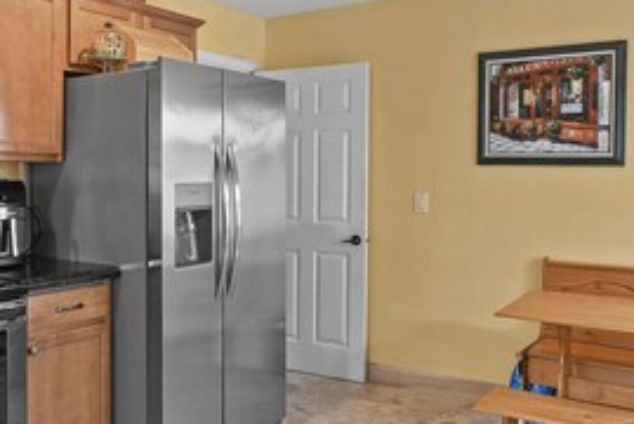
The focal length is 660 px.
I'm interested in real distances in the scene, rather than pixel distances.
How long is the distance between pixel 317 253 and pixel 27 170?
2185 millimetres

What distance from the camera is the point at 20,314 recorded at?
2.35 meters

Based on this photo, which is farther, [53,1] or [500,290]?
[500,290]

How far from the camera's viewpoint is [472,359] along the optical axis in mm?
4319

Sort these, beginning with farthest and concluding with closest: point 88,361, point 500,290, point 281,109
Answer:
point 500,290, point 281,109, point 88,361

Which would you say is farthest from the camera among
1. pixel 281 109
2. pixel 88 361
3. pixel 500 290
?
pixel 500 290

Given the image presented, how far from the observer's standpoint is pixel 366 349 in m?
4.61

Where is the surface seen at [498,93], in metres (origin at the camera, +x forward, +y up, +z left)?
(4.18, 0.73, -1.06)

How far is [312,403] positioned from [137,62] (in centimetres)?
227

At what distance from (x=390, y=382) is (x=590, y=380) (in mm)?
1338

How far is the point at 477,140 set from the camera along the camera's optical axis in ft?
14.0

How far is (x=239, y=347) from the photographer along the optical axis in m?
3.22

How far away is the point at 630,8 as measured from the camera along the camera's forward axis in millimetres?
3819

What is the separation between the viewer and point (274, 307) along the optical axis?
3488 mm

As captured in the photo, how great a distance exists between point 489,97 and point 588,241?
1.00 m

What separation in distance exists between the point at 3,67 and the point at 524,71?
9.58 ft

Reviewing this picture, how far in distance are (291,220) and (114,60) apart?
204 cm

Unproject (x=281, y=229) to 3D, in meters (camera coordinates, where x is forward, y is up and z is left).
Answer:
(3.53, -0.09, 0.21)

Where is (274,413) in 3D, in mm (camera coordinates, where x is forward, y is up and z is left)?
(3483, -1030, 241)

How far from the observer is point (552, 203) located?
4.07m

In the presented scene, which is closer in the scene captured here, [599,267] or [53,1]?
[53,1]

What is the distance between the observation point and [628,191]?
3.89 meters

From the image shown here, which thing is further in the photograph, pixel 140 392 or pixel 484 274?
pixel 484 274
